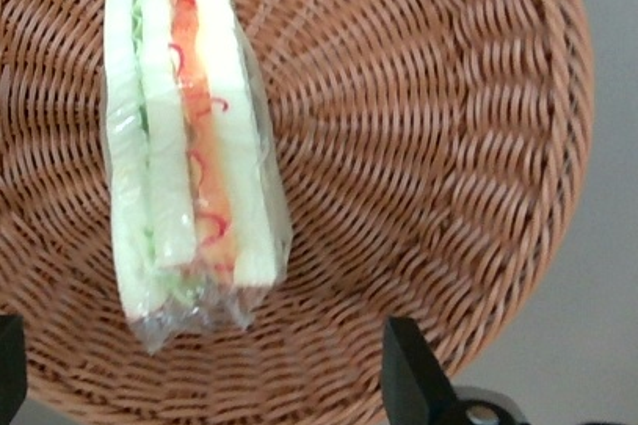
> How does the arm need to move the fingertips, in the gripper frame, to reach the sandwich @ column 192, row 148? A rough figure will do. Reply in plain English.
7 mm to the left, 42 mm up and 38 mm forward, gripper frame.
